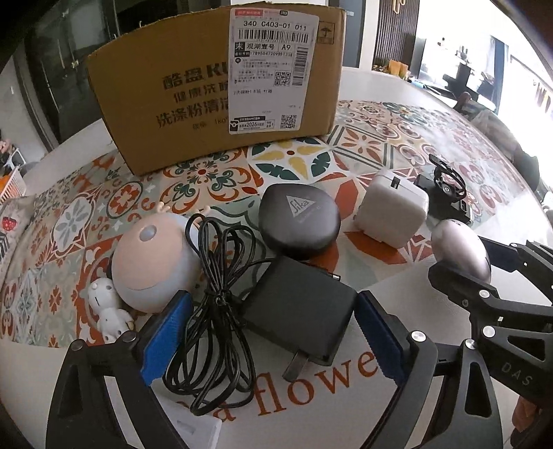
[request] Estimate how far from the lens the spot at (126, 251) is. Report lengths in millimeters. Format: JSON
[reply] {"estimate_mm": 110}
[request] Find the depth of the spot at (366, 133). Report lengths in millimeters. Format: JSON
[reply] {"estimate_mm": 235}
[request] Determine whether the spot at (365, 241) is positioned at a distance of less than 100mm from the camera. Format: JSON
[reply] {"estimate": false}
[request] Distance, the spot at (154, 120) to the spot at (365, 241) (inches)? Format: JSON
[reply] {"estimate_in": 8.1}
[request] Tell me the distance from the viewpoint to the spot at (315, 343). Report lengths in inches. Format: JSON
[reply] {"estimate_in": 3.4}
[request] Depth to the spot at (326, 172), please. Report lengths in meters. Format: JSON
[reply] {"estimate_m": 0.189}
